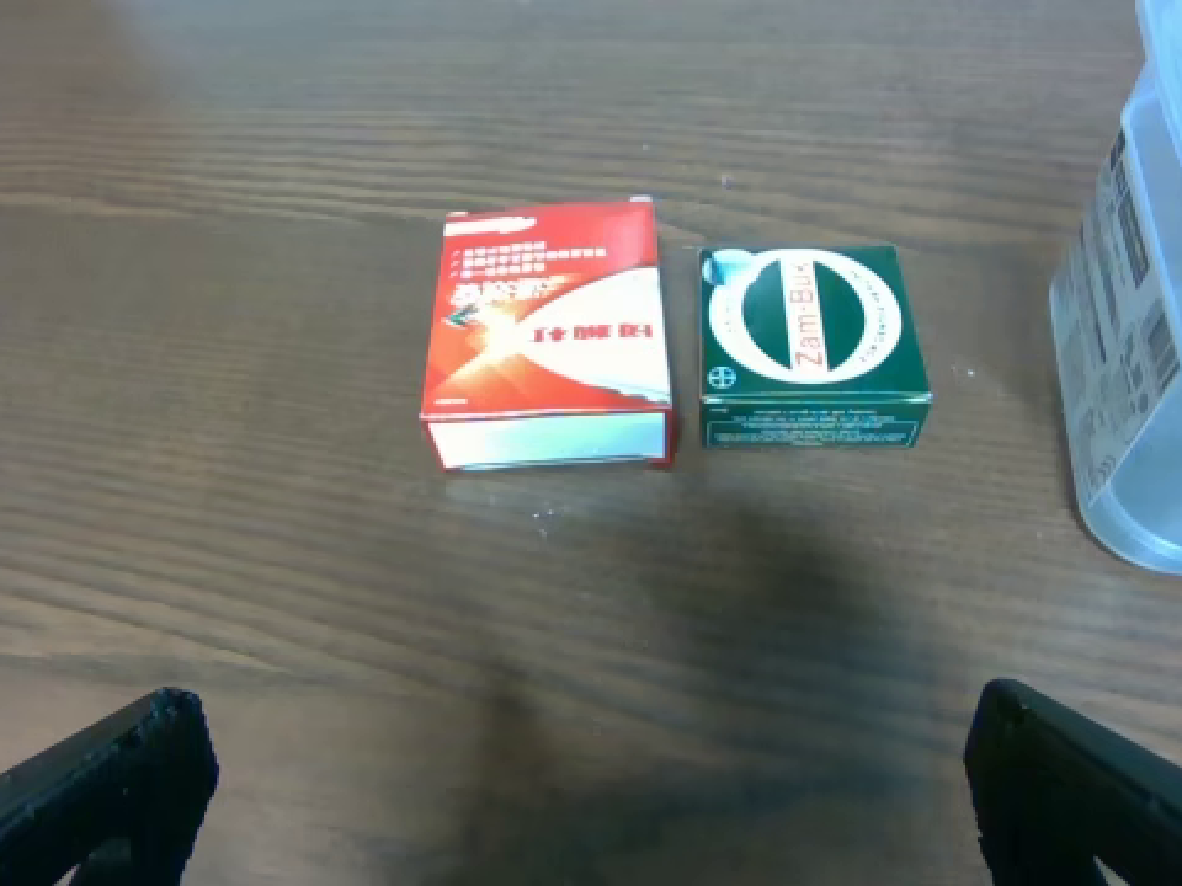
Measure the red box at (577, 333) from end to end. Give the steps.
Real size ~ 7.0 cm
Opposite edges: (431, 339), (665, 330)
Size in pixels = sqrt((665 - 431)**2 + (339 - 330)**2) = 234 px
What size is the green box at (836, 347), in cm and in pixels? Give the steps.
Real size ~ 6.0 cm
Opposite edges: (703, 347), (917, 347)
Size in pixels = 917 - 703 = 214 px
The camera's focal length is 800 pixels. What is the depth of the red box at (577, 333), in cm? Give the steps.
Depth = focal length * real size / size in pixels = 800 * 7.0 / 234 = 23.9 cm
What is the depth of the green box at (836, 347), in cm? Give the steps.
Depth = focal length * real size / size in pixels = 800 * 6.0 / 214 = 22.4 cm
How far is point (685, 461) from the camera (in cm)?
24.2
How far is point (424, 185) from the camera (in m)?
0.33
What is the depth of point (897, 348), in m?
0.23
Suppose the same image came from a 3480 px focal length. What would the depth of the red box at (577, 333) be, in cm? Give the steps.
Depth = focal length * real size / size in pixels = 3480 * 7.0 / 234 = 104.1 cm
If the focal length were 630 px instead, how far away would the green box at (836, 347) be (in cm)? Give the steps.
Depth = focal length * real size / size in pixels = 630 * 6.0 / 214 = 17.7 cm
